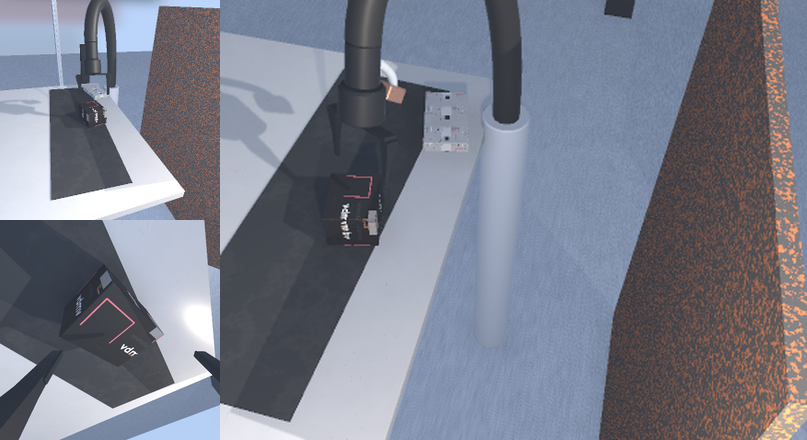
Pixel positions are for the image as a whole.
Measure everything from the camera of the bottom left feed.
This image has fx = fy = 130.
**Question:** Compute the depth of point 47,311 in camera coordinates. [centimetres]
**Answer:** 19.4 cm

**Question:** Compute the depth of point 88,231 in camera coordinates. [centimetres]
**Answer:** 14.4 cm

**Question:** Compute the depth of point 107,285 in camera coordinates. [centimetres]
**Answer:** 12.1 cm

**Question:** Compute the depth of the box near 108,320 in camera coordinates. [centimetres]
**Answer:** 14.0 cm

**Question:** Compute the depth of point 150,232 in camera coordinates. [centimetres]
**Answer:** 15.5 cm

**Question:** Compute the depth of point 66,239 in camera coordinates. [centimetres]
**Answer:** 14.6 cm

